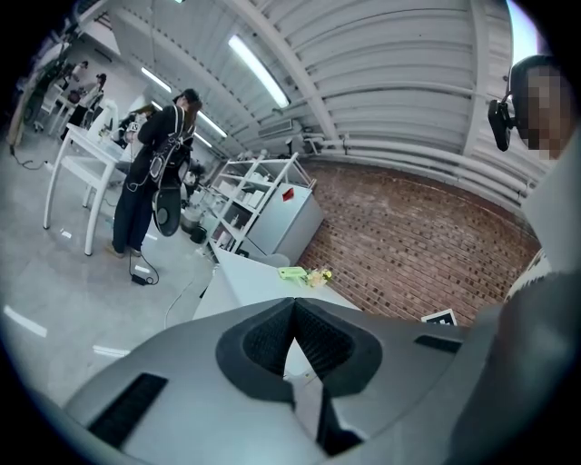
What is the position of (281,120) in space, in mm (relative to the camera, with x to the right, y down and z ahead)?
(-243, -2354, 2478)

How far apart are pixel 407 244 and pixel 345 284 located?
0.82 meters

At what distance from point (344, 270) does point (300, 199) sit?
97.0cm

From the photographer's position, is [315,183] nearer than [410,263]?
No

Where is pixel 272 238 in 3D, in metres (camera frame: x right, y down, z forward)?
(-0.222, 0.089, 1.477)

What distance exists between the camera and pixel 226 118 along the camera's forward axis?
3190 mm

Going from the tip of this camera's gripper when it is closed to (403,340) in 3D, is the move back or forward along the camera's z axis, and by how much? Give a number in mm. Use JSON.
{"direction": "back", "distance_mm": 60}

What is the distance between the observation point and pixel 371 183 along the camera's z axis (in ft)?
5.75

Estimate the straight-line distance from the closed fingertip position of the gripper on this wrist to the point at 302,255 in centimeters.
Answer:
182.4

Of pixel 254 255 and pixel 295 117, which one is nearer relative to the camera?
pixel 254 255

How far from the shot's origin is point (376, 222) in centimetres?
153.7

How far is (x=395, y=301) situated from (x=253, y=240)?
5.611 ft

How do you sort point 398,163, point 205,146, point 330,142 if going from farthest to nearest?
point 205,146 → point 330,142 → point 398,163

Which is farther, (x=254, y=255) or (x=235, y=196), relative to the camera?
(x=235, y=196)

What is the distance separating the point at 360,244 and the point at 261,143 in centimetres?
388.6

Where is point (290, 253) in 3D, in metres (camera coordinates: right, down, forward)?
(-0.028, 0.289, 1.656)

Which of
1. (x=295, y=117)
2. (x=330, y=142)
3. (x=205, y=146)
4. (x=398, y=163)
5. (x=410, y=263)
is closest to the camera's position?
(x=410, y=263)

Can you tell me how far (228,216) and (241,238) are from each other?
811 millimetres

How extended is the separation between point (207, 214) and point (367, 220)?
9.029 ft

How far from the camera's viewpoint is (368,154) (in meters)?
1.66

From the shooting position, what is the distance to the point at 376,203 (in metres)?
1.61

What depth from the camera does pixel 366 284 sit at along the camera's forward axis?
1.34m

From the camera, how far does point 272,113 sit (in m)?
2.39

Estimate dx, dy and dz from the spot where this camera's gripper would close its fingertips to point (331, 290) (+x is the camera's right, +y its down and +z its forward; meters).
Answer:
(0.384, 0.557, 1.195)

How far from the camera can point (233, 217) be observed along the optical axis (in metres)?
2.18

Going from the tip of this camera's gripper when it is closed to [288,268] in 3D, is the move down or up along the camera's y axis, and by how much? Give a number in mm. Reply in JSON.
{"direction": "down", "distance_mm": 204}

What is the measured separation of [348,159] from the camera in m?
2.08
